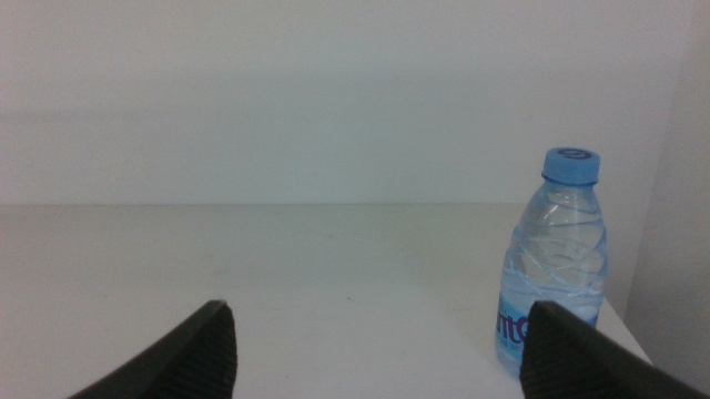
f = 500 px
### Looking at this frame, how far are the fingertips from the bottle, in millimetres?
229

